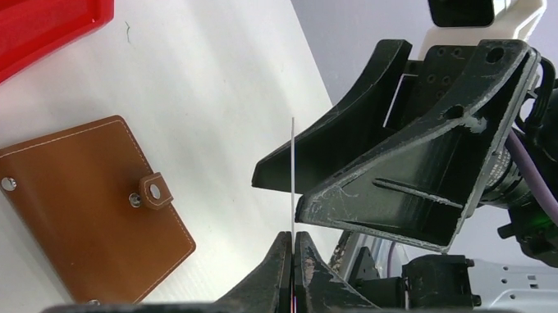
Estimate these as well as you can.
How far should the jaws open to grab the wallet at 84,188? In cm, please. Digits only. 7.8
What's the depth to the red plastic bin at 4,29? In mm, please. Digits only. 151
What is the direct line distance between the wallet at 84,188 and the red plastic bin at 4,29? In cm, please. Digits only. 8.1
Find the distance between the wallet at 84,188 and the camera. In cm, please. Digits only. 19.4
